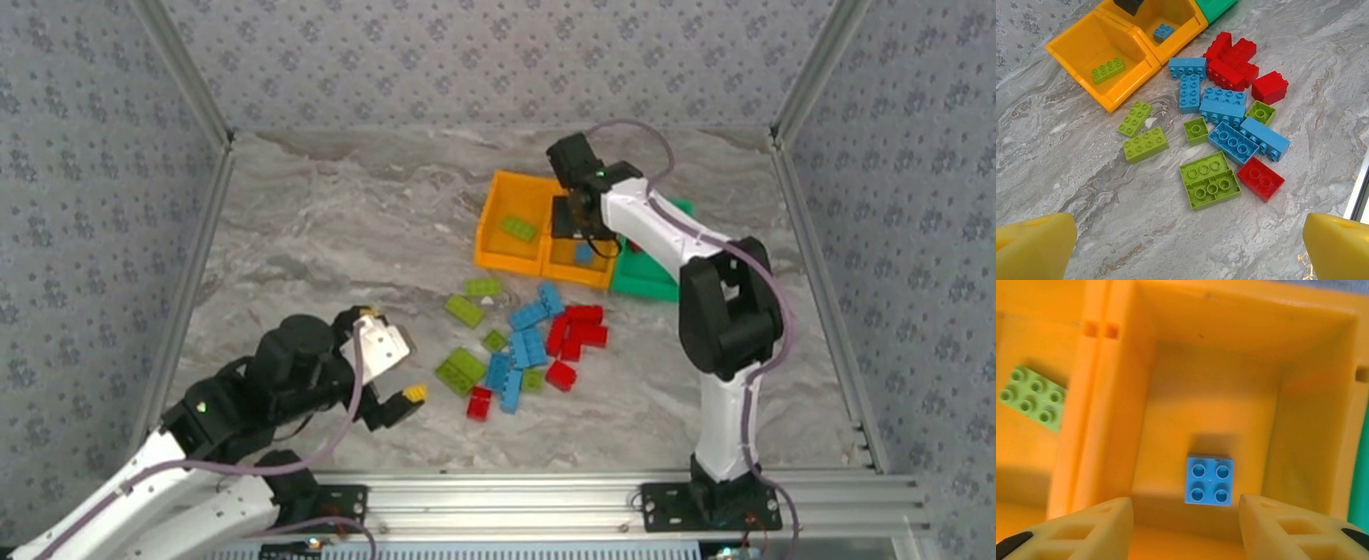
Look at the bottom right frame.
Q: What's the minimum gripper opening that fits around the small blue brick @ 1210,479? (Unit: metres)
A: 0.031 metres
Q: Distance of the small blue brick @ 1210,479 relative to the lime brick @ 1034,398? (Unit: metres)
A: 0.139 metres
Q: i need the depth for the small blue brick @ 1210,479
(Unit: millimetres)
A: 154 millimetres
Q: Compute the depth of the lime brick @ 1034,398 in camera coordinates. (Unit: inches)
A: 6.5 inches
